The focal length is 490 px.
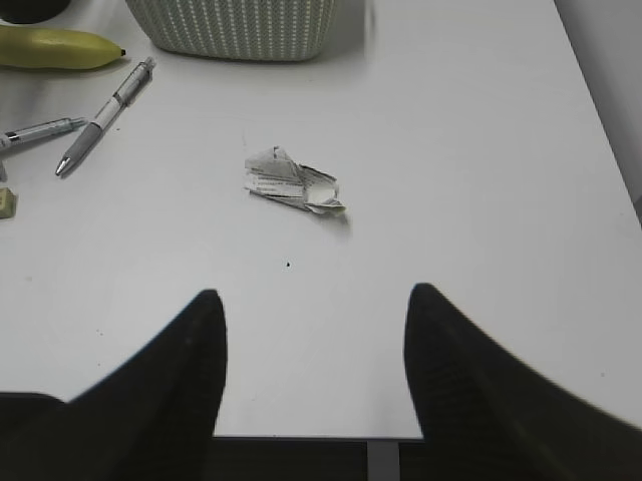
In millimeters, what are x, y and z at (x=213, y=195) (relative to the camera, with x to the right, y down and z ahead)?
(-87, -21, 391)

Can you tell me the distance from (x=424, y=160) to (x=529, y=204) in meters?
0.090

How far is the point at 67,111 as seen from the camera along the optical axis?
17.03 inches

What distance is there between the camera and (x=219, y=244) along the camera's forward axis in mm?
369

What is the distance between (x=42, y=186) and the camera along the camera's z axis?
1.282 feet

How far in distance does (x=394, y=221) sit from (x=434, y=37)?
0.229m

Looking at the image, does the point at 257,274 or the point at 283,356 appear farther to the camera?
the point at 257,274

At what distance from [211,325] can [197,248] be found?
273 mm

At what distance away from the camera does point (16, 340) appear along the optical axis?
328 millimetres

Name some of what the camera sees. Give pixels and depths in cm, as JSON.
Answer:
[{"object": "paper", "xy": [292, 182], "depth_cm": 38.4}]

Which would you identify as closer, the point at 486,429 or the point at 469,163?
the point at 486,429

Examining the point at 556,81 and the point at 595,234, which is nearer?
the point at 595,234

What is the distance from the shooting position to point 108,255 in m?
0.361

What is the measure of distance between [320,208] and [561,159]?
21.3cm

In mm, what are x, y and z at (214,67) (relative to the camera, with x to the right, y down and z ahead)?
(-103, -146, 469)

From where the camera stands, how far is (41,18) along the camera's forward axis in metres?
0.493

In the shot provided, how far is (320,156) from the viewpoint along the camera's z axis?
1.364 ft

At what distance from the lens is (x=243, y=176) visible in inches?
15.84
